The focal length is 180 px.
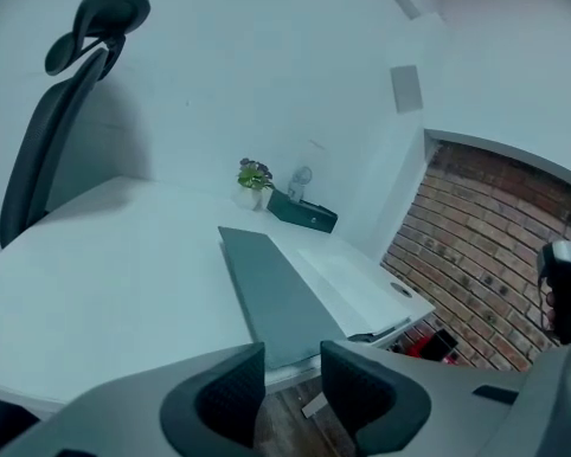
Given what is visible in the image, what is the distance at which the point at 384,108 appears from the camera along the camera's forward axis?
724mm

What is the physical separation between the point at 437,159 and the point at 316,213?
74.2 cm

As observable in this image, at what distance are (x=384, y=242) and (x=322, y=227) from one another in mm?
426

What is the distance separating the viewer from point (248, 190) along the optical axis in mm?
520

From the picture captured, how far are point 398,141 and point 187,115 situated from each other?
86.1 cm

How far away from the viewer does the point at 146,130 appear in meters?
0.420

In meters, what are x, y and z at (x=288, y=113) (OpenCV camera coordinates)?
(0.008, -0.402, 0.580)

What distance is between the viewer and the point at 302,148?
2.142 ft

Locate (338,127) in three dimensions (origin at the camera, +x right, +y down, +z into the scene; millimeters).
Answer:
(207, -415, 674)

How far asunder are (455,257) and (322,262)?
69.8cm

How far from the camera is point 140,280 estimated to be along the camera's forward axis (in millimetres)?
149

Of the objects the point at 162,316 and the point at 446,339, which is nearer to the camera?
the point at 162,316

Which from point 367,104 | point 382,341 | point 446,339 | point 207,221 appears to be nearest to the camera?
point 382,341

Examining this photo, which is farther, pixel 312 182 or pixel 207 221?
pixel 312 182

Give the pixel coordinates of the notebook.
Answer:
[280, 287]

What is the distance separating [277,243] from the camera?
1.232 feet

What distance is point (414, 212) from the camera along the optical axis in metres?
0.798

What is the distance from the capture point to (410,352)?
48.7 cm
